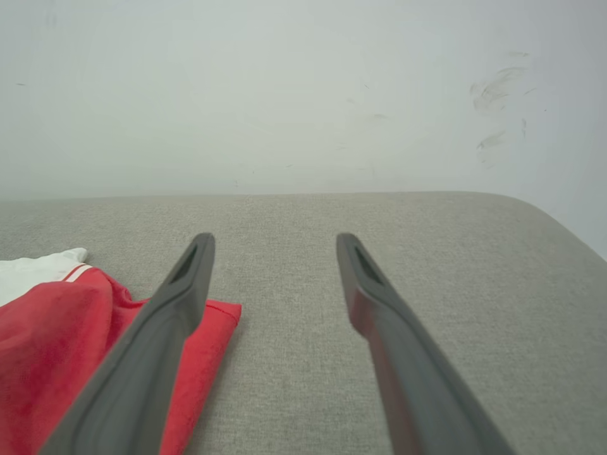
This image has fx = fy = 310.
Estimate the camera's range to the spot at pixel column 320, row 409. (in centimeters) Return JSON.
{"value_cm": 20.3}
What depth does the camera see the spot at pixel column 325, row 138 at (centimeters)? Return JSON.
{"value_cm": 57.7}
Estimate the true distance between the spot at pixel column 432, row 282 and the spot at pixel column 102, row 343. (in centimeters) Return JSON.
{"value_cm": 27.7}
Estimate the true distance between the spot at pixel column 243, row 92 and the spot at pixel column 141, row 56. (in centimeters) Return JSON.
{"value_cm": 18.0}
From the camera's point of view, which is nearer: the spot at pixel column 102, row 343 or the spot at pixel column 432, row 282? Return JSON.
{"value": "spot at pixel column 102, row 343"}
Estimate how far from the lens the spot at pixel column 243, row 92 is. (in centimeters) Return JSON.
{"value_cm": 53.0}
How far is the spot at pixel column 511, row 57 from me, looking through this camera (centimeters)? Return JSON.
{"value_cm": 51.4}
